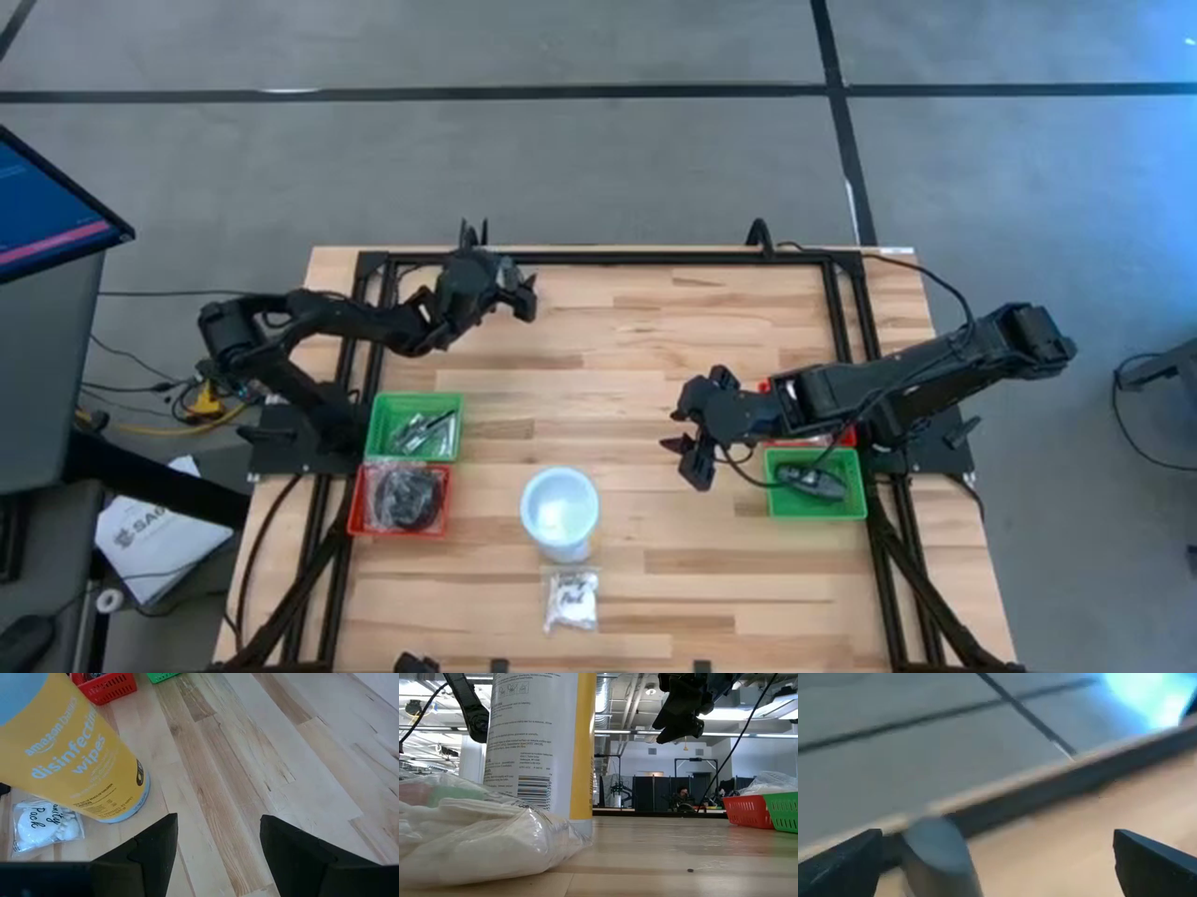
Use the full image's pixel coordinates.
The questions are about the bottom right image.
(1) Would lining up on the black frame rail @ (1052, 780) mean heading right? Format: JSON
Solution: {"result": true}
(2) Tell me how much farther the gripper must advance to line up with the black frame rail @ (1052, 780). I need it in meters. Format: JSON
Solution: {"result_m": 0.17}
